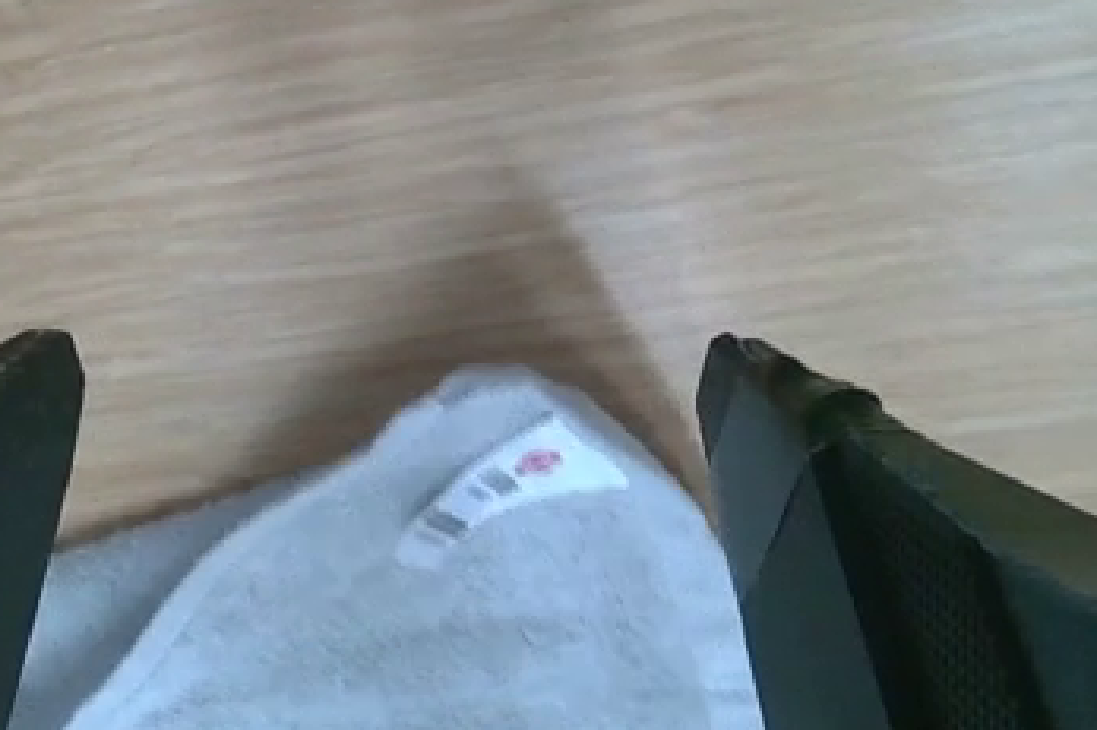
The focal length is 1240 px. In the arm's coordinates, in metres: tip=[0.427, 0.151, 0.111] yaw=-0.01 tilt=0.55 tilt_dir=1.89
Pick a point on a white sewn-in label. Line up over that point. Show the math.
White sewn-in label: at (545, 462)
Where the gripper would land: (489, 133)
Offset right in the picture ~ 0.014 m
Offset up in the picture ~ -0.071 m
Picture right, in the arm's axes = (cos(yaw), sin(yaw)) = (cos(-0.01), sin(-0.01)) = (1.000, -0.010)
Picture up, in the arm's axes = (-sin(yaw), cos(yaw)) = (0.010, 1.000)
Move = offset right * picture right + offset up * picture up = 0.014 * (1.000, -0.010) + (-0.071) * (0.010, 1.000) = (0.013, -0.071) m
Goal = tip + move = (0.427, 0.151) + (0.013, -0.071) = (0.440, 0.080) m
Length of the move = sqrt(0.013**2 + (-0.071)**2) = 0.072 m
Lined up before the move (within 0.02 m)? 0.072 >= 0.02, so no
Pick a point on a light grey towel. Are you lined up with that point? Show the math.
Light grey towel: at (355, 715)
Where the gripper would land: (489, 133)
Offset right in the picture ~ -0.028 m
Offset up in the picture ~ -0.150 m
Picture right, in the arm's axes = (cos(yaw), sin(yaw)) = (cos(-0.01), sin(-0.01)) = (1.000, -0.010)
Picture up, in the arm's axes = (-sin(yaw), cos(yaw)) = (0.010, 1.000)
Move = offset right * picture right + offset up * picture up = -0.028 * (1.000, -0.010) + (-0.150) * (0.010, 1.000) = (-0.030, -0.150) m
Goal = tip + move = (0.427, 0.151) + (-0.030, -0.150) = (0.397, 0.001) m
Length of the move = sqrt((-0.030)**2 + (-0.150)**2) = 0.153 m
Lined up (within 0.02 m)? 0.153 >= 0.02, so no
